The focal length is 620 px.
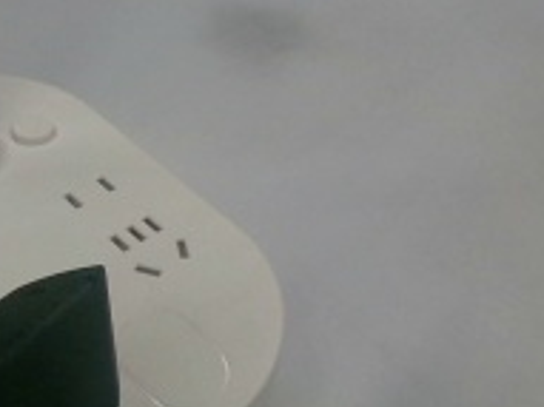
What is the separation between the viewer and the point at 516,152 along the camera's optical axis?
31.1cm

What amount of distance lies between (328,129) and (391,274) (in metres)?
0.09

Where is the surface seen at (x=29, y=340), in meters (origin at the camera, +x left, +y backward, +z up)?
(0.027, -0.072, -0.016)

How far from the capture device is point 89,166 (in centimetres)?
22.6

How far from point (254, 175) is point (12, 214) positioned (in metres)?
0.10

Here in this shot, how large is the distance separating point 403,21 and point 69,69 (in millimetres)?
198

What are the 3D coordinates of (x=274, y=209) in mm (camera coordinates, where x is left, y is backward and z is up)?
(-2, -265, -3)

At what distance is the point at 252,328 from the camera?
186 millimetres

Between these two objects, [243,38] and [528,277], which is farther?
[243,38]

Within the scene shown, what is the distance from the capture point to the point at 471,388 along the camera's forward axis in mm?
213

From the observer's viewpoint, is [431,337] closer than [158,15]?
Yes

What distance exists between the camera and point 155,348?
0.18m

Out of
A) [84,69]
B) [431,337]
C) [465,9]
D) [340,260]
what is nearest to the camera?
[431,337]

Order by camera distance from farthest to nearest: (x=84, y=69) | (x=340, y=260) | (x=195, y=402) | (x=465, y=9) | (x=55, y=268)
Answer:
(x=465, y=9), (x=84, y=69), (x=340, y=260), (x=55, y=268), (x=195, y=402)

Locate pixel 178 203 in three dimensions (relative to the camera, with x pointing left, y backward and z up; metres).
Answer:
(0.031, -0.220, 0.000)

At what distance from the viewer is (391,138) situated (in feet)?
1.00

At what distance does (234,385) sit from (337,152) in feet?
0.49

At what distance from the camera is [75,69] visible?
0.31 metres

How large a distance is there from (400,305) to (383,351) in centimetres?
2.3

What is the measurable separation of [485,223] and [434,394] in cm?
9.5

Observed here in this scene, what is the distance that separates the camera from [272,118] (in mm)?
307

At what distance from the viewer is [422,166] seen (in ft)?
0.96

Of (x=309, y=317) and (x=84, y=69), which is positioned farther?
(x=84, y=69)
